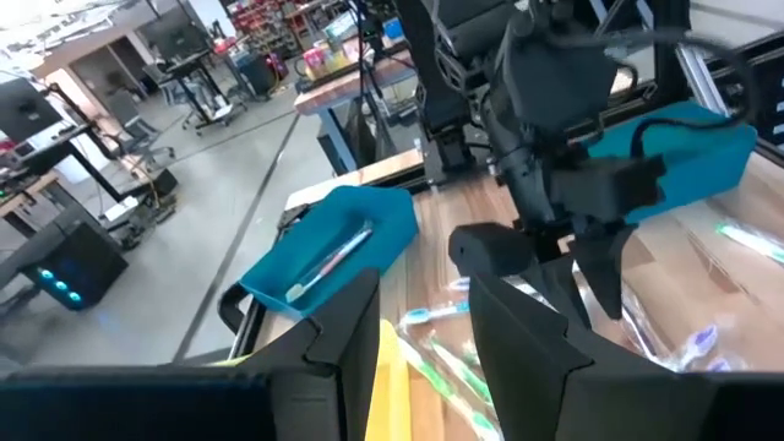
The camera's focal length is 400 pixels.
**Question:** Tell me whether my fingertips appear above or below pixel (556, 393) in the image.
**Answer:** Above

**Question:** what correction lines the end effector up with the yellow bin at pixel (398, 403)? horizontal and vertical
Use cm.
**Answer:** Left by 0.7 centimeters, down by 25.2 centimeters

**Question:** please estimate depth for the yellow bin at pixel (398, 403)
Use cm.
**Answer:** 40.0 centimeters

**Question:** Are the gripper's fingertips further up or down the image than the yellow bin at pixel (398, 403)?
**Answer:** Up

